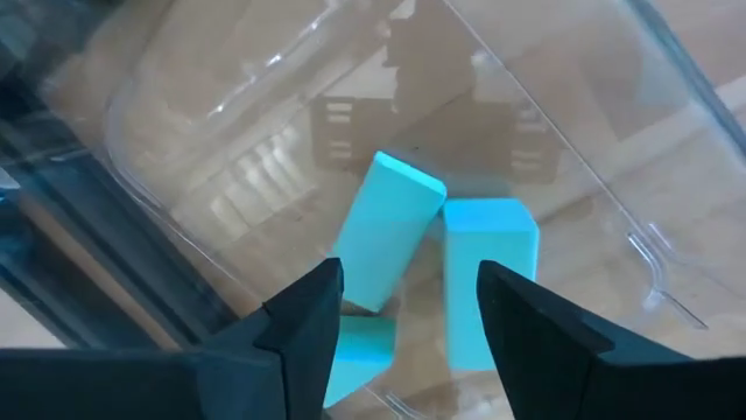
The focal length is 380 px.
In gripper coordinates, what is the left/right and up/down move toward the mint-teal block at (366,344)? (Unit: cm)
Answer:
1.4 left, 5.3 down
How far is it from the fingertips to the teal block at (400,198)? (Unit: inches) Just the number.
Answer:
1.7
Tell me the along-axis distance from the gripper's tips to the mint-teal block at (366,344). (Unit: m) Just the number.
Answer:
0.037
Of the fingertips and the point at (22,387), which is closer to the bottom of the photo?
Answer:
the point at (22,387)
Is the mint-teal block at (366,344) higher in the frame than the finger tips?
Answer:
no
